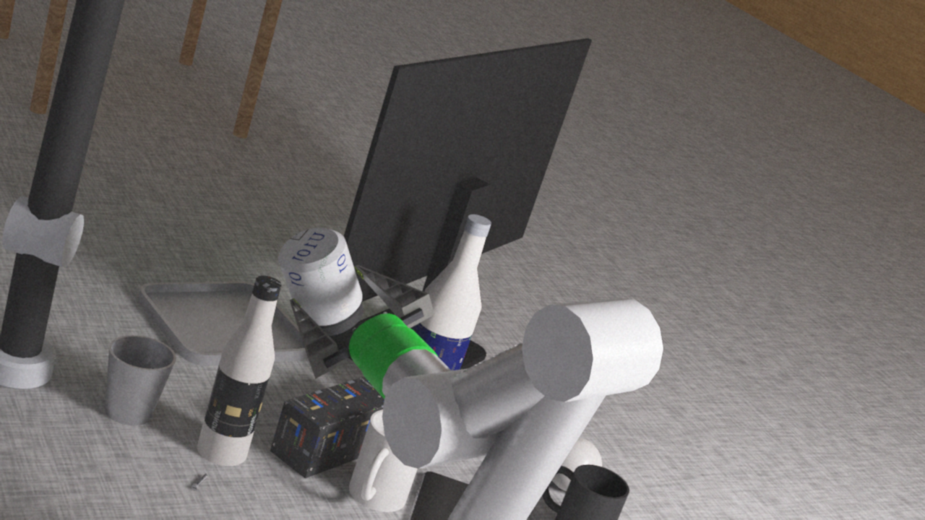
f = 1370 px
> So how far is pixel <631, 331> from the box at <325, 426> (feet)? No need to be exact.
2
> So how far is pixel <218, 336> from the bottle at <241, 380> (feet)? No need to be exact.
1
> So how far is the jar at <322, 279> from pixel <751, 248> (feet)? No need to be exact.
6
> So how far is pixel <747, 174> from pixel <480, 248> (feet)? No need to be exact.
6
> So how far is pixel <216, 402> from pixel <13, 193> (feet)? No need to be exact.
2
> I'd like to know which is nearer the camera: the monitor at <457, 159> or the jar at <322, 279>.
jar
